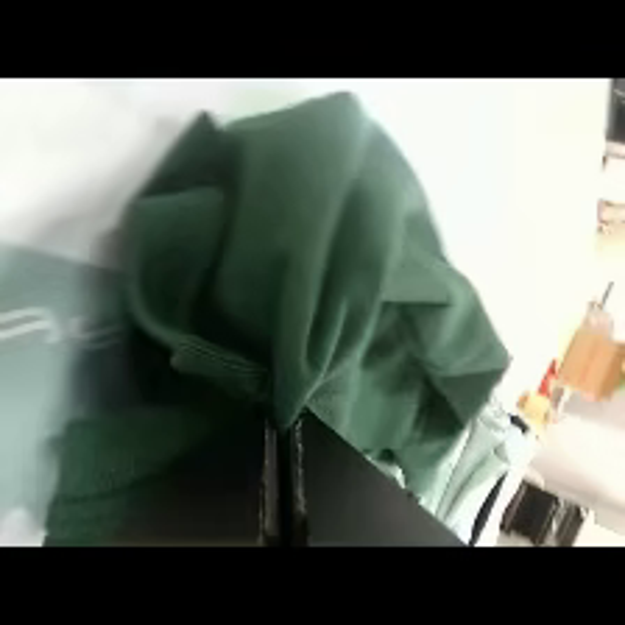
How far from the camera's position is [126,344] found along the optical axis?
0.21 meters

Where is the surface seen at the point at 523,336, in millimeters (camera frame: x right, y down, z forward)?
(357, 20, 1031)

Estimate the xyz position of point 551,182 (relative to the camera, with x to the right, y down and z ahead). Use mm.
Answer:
(287, -155, 740)

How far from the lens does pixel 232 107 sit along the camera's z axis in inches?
8.55

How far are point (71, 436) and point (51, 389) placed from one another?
1.9 centimetres

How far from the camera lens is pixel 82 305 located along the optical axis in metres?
0.19

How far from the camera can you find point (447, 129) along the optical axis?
39.2 cm

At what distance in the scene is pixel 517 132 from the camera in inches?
20.79

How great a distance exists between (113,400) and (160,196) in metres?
0.07

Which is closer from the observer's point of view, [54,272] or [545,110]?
[54,272]

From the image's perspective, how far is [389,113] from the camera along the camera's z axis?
316mm

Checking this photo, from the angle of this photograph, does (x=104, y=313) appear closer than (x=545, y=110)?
Yes

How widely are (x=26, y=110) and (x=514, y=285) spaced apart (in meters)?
0.72

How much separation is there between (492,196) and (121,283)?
0.41m

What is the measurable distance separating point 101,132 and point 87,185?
0.01 m

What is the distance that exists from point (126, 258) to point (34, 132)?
5.2 cm

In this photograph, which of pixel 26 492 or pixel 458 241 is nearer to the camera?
pixel 26 492

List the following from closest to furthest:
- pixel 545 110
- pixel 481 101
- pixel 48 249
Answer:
1. pixel 48 249
2. pixel 481 101
3. pixel 545 110

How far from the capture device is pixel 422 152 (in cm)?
37.1

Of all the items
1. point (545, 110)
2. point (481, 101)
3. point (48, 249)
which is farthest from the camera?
point (545, 110)

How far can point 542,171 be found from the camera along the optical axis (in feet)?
2.21

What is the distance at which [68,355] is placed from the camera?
0.19m

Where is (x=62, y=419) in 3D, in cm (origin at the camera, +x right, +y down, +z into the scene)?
(-6.9, 2.9, 20.3)
